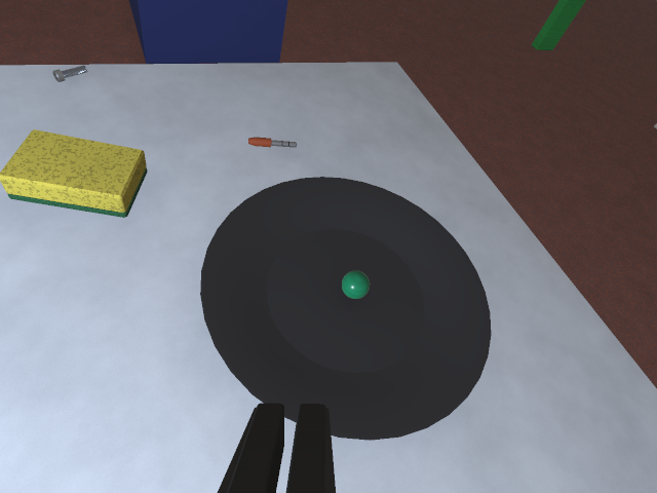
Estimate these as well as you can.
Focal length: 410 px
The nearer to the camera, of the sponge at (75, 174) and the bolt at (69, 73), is the sponge.
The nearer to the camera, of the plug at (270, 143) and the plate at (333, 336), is the plate.
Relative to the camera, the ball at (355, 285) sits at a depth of 36 centimetres.
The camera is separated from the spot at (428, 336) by 37 centimetres.
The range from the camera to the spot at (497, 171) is 161 centimetres.
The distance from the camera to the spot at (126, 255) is 36 centimetres.
